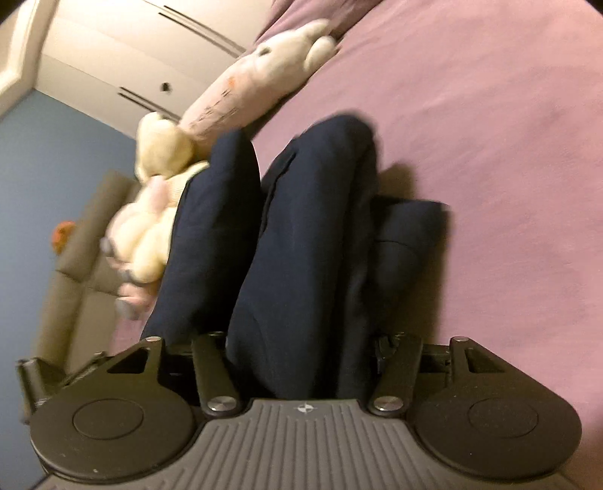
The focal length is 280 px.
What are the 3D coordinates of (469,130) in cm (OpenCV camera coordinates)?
(12.3, -9.4, 16.9)

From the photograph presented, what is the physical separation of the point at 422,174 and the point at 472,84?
102 mm

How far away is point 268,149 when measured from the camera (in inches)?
20.18

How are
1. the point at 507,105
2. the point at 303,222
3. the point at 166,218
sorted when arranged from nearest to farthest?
the point at 303,222 < the point at 507,105 < the point at 166,218

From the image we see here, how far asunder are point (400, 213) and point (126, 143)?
272.7 centimetres

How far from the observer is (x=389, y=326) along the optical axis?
0.534 ft

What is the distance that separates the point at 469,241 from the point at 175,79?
7.723ft

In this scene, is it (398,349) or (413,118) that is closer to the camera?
(398,349)

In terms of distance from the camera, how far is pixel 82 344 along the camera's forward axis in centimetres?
103.9

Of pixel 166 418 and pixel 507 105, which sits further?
pixel 507 105

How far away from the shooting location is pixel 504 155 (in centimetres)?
14.1

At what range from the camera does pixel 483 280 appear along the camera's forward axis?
0.131 metres

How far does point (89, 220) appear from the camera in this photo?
1371 mm

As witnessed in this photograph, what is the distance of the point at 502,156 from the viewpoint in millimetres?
141

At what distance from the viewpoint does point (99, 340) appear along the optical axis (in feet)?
3.672

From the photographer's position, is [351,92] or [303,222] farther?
[351,92]

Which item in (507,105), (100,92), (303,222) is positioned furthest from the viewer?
(100,92)

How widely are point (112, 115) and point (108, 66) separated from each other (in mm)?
496

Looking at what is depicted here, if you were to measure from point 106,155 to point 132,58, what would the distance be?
33.86 inches

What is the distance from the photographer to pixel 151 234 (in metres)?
0.746

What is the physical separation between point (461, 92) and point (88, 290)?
1.747m

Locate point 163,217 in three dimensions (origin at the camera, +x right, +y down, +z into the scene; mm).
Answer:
(-413, -111, 737)

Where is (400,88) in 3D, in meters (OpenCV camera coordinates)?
(0.104, -0.184, 0.257)
